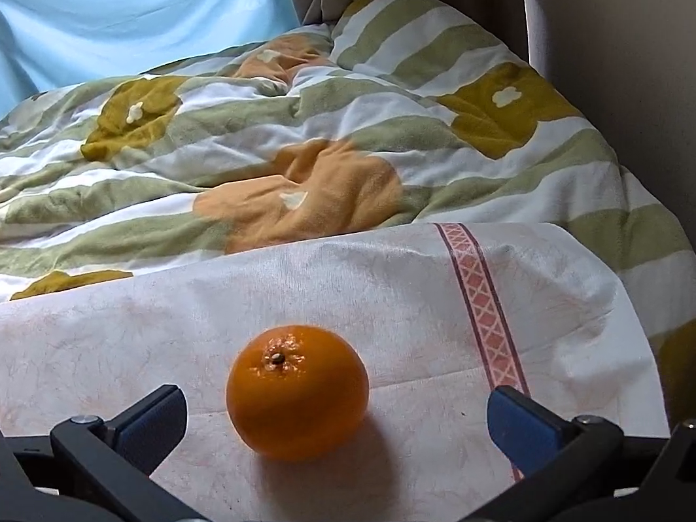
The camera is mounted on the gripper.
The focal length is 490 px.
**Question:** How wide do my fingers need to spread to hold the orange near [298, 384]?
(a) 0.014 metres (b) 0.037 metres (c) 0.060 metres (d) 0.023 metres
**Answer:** (c) 0.060 metres

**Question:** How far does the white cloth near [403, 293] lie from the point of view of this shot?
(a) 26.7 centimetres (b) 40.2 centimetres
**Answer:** (a) 26.7 centimetres

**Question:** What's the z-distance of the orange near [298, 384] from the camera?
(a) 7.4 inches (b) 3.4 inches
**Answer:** (a) 7.4 inches

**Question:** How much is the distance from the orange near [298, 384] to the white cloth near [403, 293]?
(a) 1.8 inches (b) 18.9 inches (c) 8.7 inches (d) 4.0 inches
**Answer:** (d) 4.0 inches

